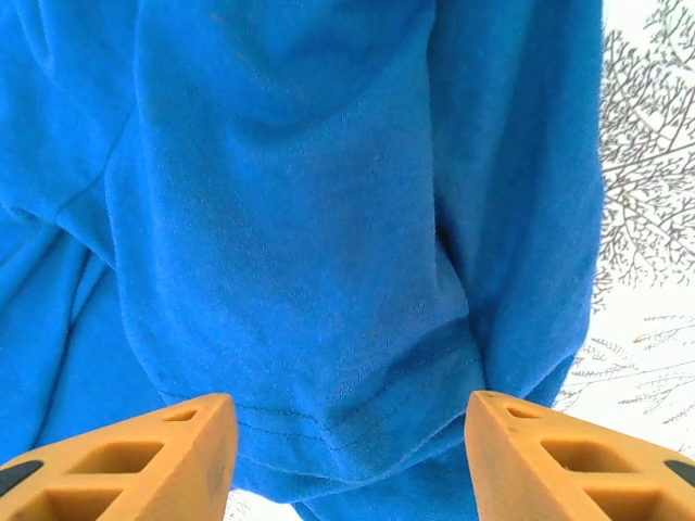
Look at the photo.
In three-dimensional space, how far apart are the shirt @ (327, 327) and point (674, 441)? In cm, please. 11.9 centimeters.
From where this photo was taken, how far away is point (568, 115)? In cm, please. 11.8 centimeters.
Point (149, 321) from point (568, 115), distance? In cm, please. 16.0 centimeters.
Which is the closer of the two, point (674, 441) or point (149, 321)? Point (674, 441).
